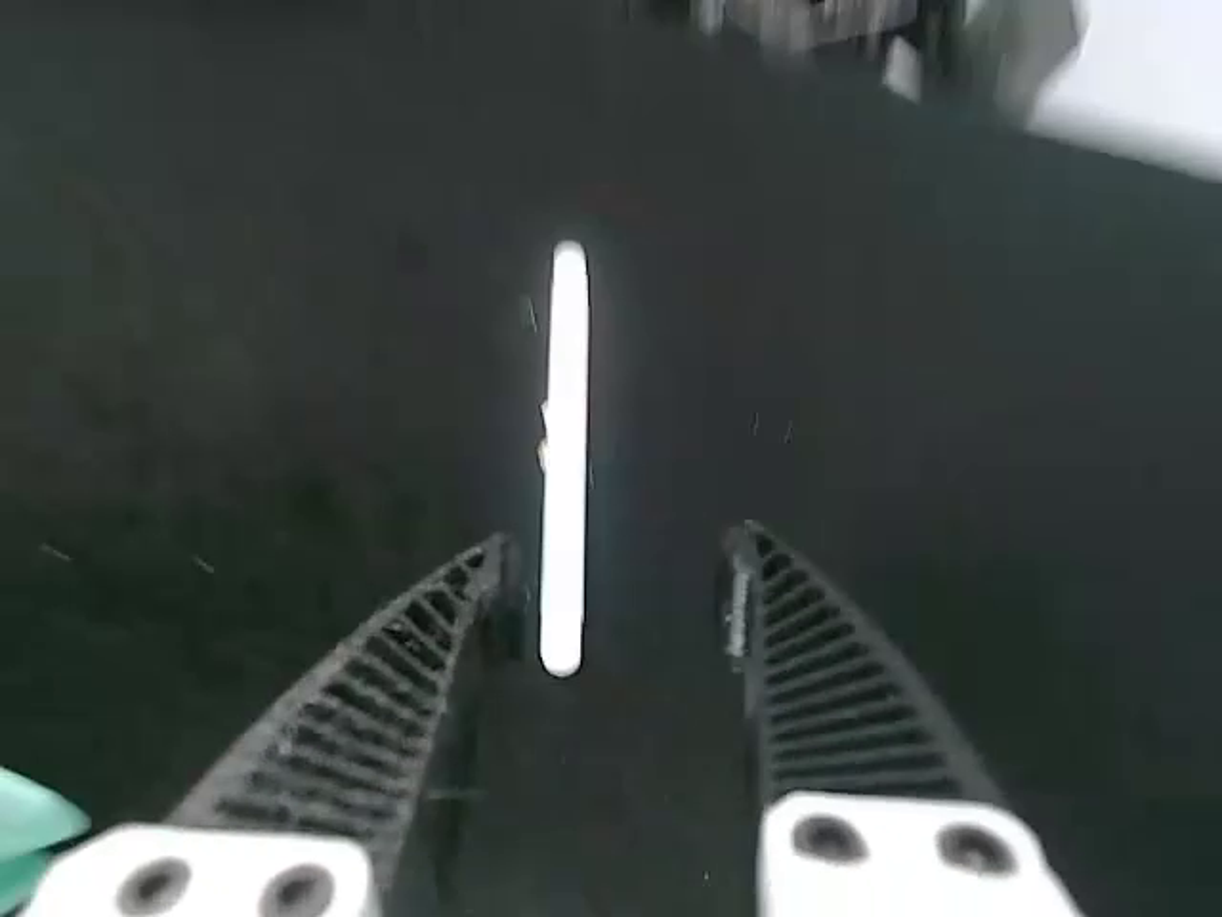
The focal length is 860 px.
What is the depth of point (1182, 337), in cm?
34.9
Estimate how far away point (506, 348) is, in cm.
29.7
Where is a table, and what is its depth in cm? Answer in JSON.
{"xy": [991, 346], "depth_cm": 33.1}
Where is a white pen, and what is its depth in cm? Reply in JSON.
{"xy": [566, 459], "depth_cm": 28.3}
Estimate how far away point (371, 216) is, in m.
0.310
